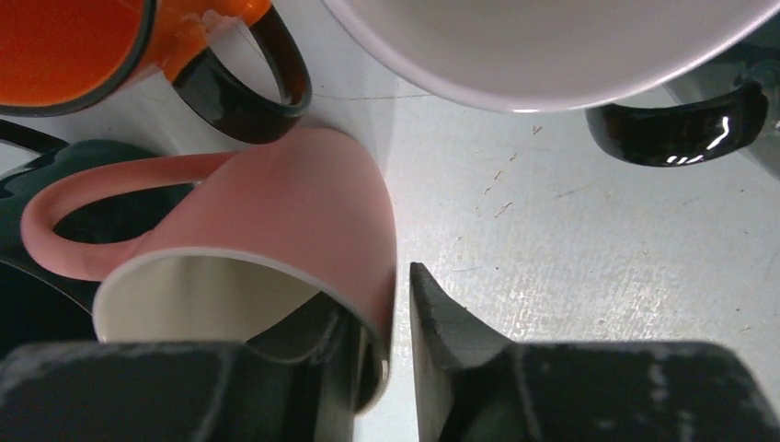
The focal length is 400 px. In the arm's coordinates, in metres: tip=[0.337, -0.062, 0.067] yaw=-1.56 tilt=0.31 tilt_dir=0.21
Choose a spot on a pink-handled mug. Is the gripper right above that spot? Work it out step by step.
Pink-handled mug: at (277, 235)
Where the gripper would land: (387, 269)
Offset right in the picture ≈ -0.024 m
Offset up in the picture ≈ 0.041 m
Picture right, in the arm's axes = (cos(yaw), sin(yaw)) = (cos(-1.56), sin(-1.56)) = (0.011, -1.000)
Picture up, in the arm's axes = (-sin(yaw), cos(yaw)) = (1.000, 0.011)
Move = offset right * picture right + offset up * picture up = -0.024 * (0.011, -1.000) + 0.041 * (1.000, 0.011) = (0.041, 0.024) m
Goal = tip + move = (0.337, -0.062) + (0.041, 0.024) = (0.378, -0.038) m
Distance to move = sqrt(0.041^2 + 0.024^2) = 0.048 m
Lined up (within 0.02 m)? 0.048 >= 0.02, so no
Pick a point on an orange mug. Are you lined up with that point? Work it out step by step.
Orange mug: at (82, 46)
Where the gripper would land: (387, 269)
Offset right in the picture ≈ -0.064 m
Offset up in the picture ≈ 0.082 m
Picture right, in the arm's axes = (cos(yaw), sin(yaw)) = (cos(-1.56), sin(-1.56)) = (0.011, -1.000)
Picture up, in the arm's axes = (-sin(yaw), cos(yaw)) = (1.000, 0.011)
Move = offset right * picture right + offset up * picture up = -0.064 * (0.011, -1.000) + 0.082 * (1.000, 0.011) = (0.081, 0.065) m
Goal = tip + move = (0.337, -0.062) + (0.081, 0.065) = (0.418, 0.003) m
Distance to move = sqrt(0.081^2 + 0.065^2) = 0.104 m
Lined up (within 0.02 m)? 0.104 >= 0.02, so no
